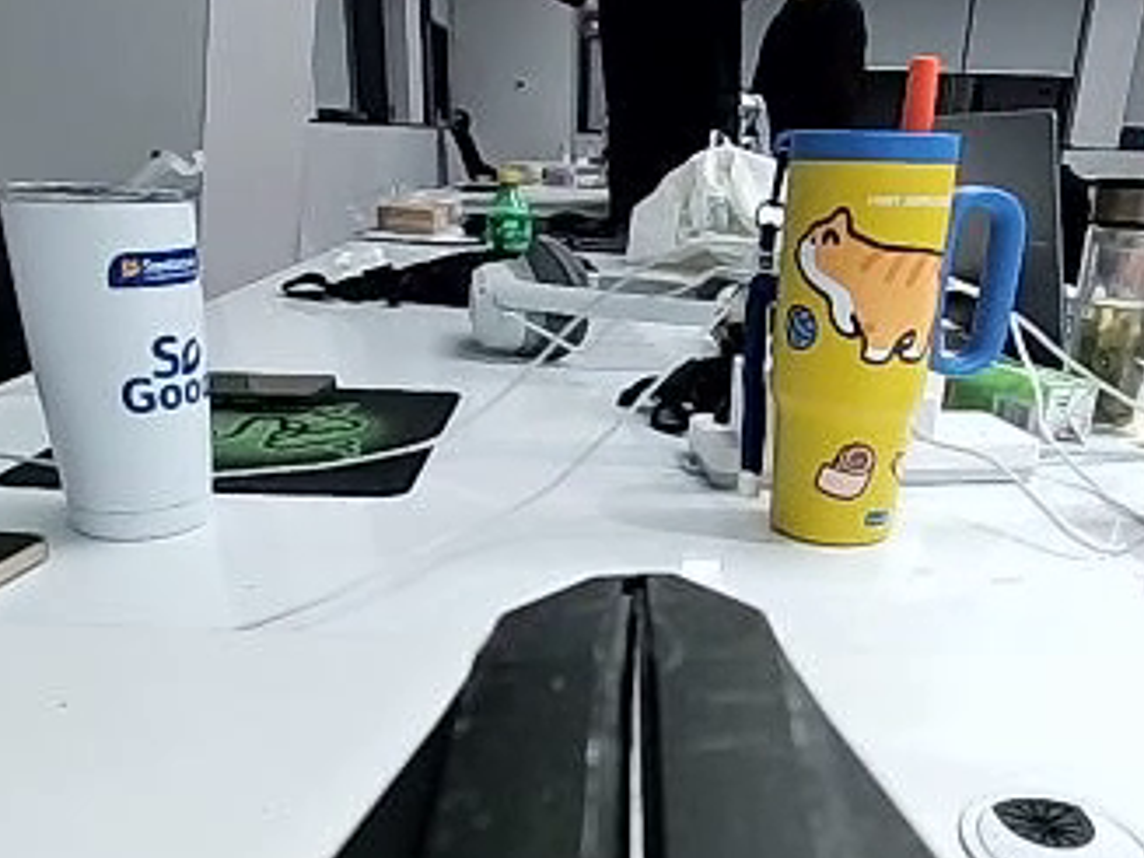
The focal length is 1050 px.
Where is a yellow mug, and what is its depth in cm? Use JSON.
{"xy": [872, 204], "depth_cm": 51.0}
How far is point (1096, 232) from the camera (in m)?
0.793
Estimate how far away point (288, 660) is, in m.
0.424
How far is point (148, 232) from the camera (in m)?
0.500
